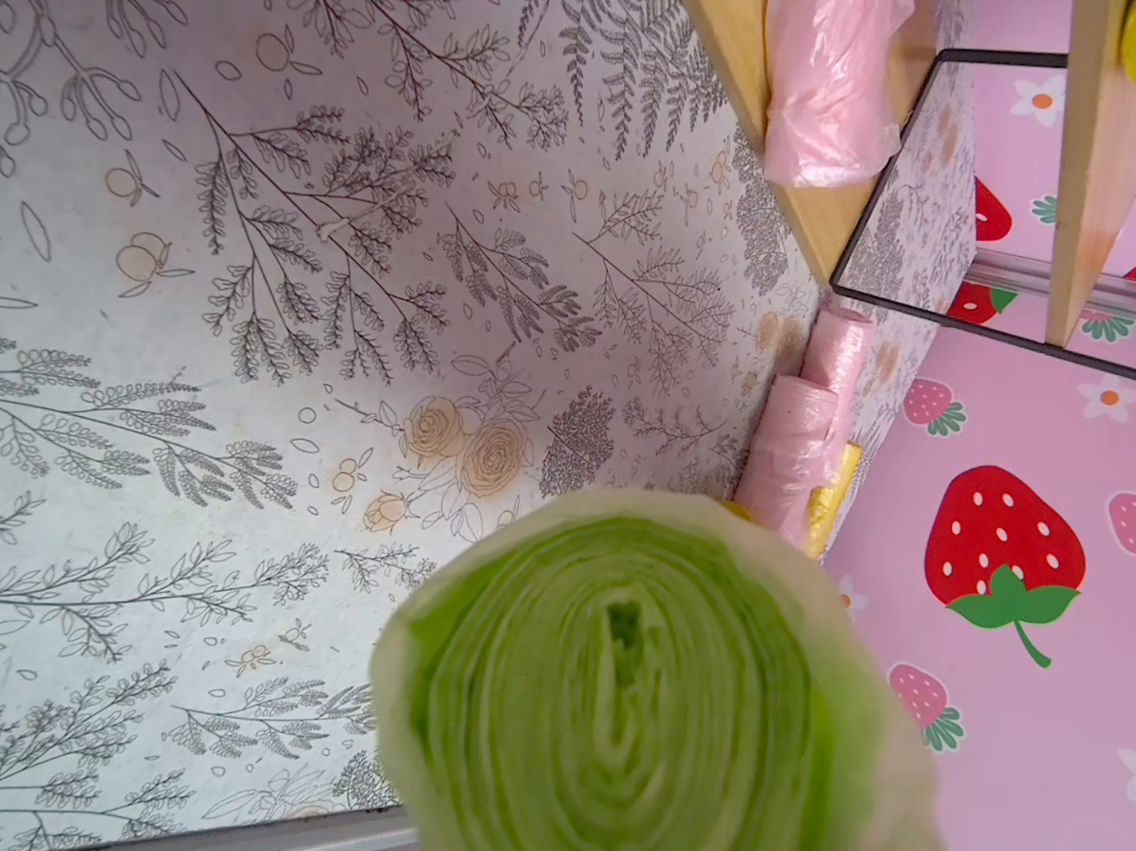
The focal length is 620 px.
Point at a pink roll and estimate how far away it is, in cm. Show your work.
Location: (785, 467)
Endpoints: (750, 449), (822, 468)
Size in the image = sqrt((822 - 750)^2 + (468 - 449)^2) = 74 px
True size: about 5.7 cm
Depth = focal length * true size / size in the image = 620 * 5.7 / 74 = 47.8 cm
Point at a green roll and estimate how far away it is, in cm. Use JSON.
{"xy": [655, 760], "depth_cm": 7.0}
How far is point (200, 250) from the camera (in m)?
0.19
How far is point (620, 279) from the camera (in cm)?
32.8
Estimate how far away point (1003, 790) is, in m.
0.66
